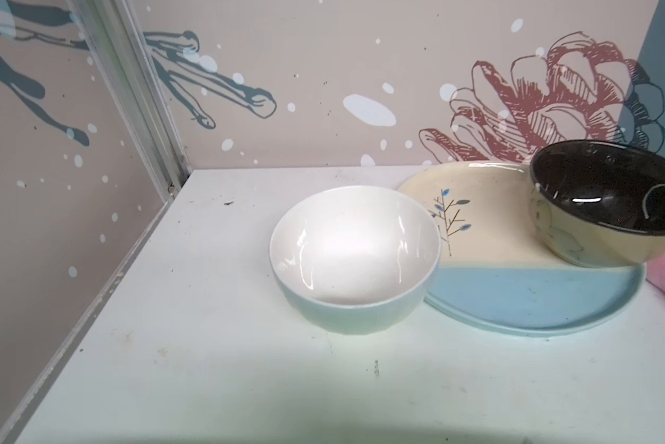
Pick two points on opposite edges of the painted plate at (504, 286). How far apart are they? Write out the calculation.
Physical span ≈ 21.2 cm
Edge pixels: (411, 178), (587, 328)
Apparent span = √((587 − 411)² + (328 − 178)²) = 231 px
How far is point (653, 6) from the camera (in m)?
0.341
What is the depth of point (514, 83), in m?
0.396
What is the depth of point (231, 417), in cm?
23.5
